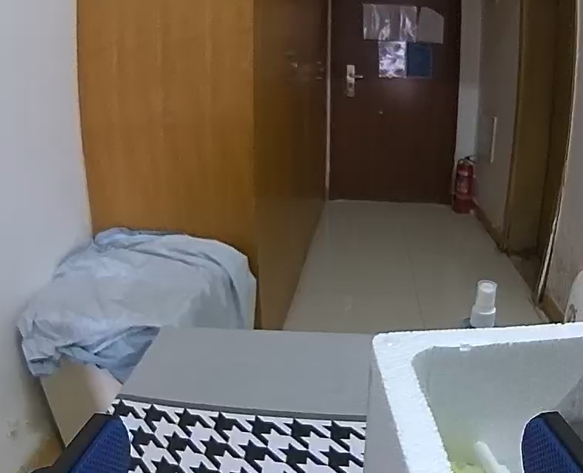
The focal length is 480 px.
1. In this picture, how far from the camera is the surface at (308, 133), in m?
Approximately 2.614 m
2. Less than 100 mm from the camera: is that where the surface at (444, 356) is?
No
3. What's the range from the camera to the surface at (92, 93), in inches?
Approximately 54.9 in
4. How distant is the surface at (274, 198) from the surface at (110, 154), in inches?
Approximately 23.8 in
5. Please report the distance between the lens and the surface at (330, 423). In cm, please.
Approximately 41.4 cm
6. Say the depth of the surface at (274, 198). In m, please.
Approximately 1.726 m
